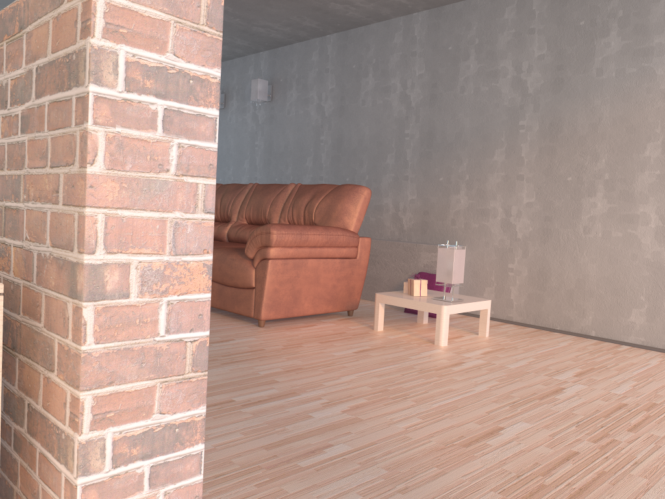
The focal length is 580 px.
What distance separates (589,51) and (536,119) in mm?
551

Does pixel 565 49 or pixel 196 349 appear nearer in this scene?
pixel 196 349

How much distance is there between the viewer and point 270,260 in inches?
139

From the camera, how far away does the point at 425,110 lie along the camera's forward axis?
15.8 ft

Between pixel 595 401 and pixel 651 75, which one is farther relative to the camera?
pixel 651 75

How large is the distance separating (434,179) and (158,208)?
4.10 meters

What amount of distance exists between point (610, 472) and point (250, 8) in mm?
4530

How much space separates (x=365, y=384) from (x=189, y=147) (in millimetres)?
1850

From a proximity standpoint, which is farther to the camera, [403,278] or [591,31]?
[403,278]

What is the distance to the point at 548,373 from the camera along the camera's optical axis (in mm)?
2888

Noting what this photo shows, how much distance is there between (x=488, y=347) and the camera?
11.2 ft

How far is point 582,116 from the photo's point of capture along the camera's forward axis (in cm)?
390

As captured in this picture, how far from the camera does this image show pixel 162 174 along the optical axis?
2.72 feet

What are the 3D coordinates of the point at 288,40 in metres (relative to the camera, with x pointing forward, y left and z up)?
(5.87, 0.45, 2.13)

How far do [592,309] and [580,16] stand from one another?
1983mm

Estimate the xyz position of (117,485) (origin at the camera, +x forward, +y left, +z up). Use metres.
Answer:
(0.82, 0.31, -0.33)

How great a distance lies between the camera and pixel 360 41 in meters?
5.32

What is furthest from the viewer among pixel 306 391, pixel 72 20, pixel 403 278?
pixel 403 278

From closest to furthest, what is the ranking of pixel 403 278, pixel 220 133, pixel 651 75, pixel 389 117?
pixel 651 75 < pixel 403 278 < pixel 389 117 < pixel 220 133

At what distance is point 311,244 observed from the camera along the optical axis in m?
3.70

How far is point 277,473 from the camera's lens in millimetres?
1613

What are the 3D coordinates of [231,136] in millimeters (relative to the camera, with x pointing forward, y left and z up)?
(6753, 1184, 1329)

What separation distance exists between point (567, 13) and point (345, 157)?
2.25 meters
